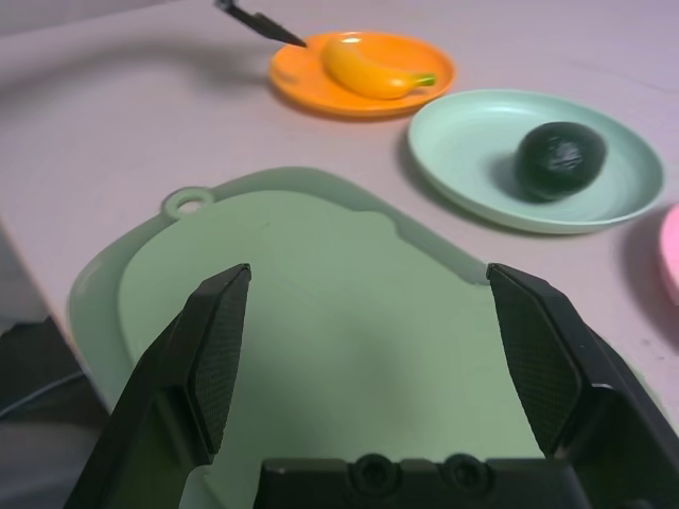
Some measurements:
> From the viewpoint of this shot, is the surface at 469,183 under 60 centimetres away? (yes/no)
Yes
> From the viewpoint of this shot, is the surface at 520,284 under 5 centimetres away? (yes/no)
No
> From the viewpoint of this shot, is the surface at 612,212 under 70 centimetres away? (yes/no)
Yes
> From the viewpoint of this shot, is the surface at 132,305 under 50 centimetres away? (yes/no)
Yes
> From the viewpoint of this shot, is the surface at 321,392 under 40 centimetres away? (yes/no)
Yes
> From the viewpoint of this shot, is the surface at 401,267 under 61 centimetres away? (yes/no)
Yes
